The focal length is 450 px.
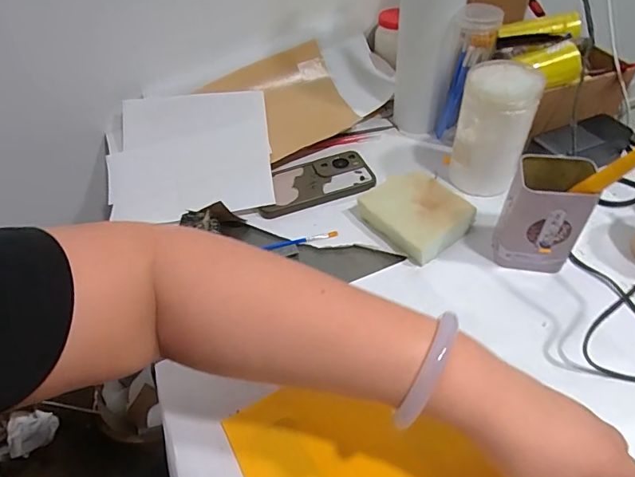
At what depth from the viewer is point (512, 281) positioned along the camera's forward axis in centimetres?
49.3

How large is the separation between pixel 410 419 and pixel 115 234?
22.6cm

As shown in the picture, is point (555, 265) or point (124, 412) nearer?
point (555, 265)

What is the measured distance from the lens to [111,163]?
2.216 feet

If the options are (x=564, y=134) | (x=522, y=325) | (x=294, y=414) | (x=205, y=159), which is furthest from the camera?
(x=205, y=159)

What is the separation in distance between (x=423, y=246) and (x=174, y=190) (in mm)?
405

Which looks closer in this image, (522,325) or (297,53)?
(522,325)

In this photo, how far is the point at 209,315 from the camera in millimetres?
279

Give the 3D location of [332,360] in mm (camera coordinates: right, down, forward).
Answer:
(9, 76, 281)

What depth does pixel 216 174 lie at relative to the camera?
0.693 metres

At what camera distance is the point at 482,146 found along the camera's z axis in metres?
0.541

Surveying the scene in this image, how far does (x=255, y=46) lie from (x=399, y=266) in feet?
1.511

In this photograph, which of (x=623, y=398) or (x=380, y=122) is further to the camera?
(x=380, y=122)

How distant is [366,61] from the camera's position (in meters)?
0.771

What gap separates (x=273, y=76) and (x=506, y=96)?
377 millimetres

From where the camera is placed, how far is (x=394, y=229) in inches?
20.34

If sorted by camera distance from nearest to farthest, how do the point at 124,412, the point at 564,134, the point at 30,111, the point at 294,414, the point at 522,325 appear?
the point at 294,414 → the point at 522,325 → the point at 30,111 → the point at 564,134 → the point at 124,412

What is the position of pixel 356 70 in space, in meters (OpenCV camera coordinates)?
(0.067, -0.292, 0.780)

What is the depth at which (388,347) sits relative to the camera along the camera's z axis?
0.927 ft

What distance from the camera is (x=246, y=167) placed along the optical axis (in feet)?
2.248

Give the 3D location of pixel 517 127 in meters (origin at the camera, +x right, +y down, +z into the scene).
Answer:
(0.232, -0.129, 0.522)

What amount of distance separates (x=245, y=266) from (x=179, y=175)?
0.439 m

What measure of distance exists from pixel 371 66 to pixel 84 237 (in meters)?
0.624
